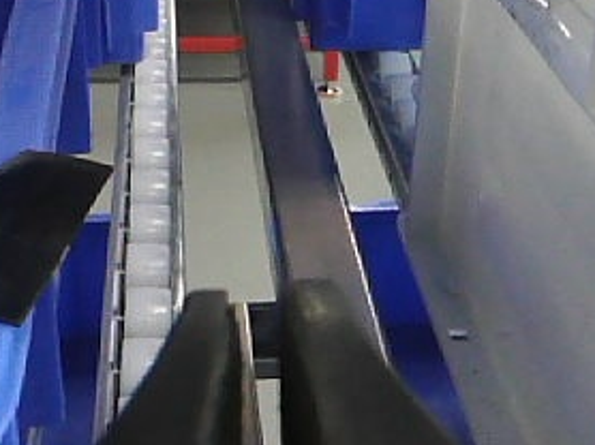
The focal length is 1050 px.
Distance of the spot at pixel x=548, y=375 from the lens?
A) 14.5 inches B) 30.2 inches
A
Report the depth value at the spot at pixel x=452, y=54.
A) 35.0 inches B) 70.9 inches C) 17.3 inches
C
How far is the spot at pixel x=480, y=58 from where the picture was taken?
A) 16.0 inches B) 7.7 inches
A
please estimate depth for the spot at pixel x=257, y=144
A) 23.4 inches B) 35.5 inches C) 53.8 inches
A
How far is it from the spot at pixel x=548, y=375 over to the spot at pixel x=452, y=54?
A) 5.5 inches B) 3.0 inches
A
For the spot at pixel x=294, y=105 and the spot at pixel x=529, y=127, which is farther from the camera?
A) the spot at pixel x=529, y=127 B) the spot at pixel x=294, y=105
B
